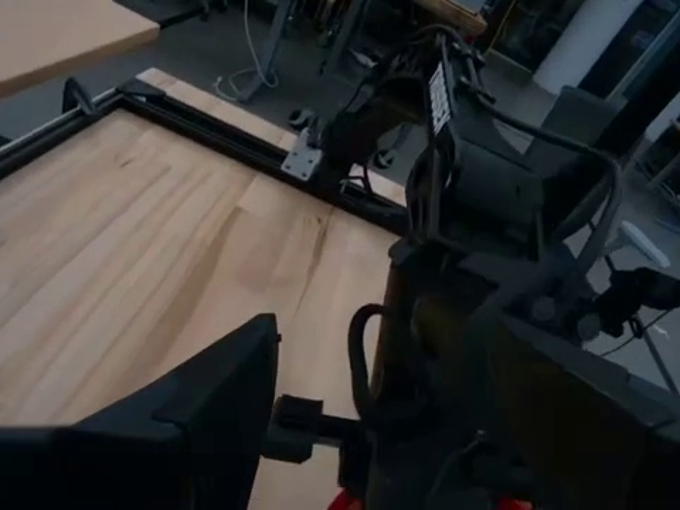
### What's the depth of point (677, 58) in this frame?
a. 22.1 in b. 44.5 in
a.

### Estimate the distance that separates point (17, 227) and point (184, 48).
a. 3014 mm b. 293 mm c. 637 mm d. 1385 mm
a.

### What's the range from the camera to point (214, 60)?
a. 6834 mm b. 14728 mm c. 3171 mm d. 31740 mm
c.

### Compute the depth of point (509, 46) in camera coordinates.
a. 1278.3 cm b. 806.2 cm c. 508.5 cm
c.

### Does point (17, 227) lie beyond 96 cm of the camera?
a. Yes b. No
b.

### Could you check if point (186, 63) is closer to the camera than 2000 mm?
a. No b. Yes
a.

